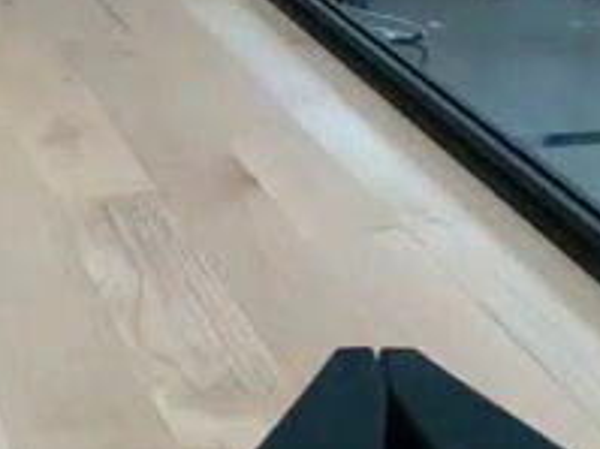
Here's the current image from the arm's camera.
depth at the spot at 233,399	31 centimetres
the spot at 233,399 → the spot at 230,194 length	13 centimetres
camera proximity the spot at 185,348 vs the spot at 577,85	the spot at 185,348
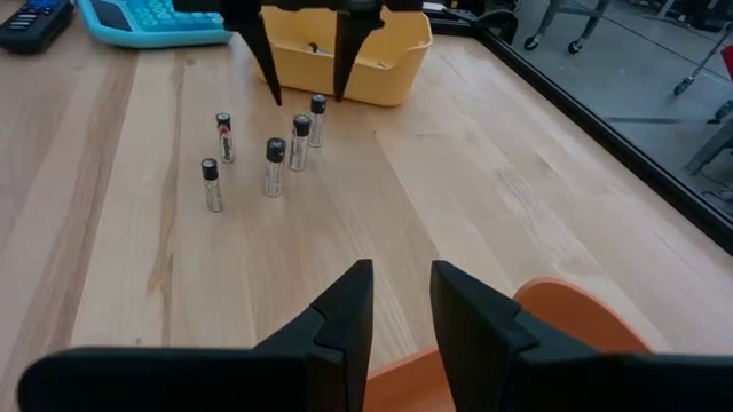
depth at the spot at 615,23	394 centimetres
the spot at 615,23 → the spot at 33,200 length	508 centimetres
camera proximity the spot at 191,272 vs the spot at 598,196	the spot at 191,272
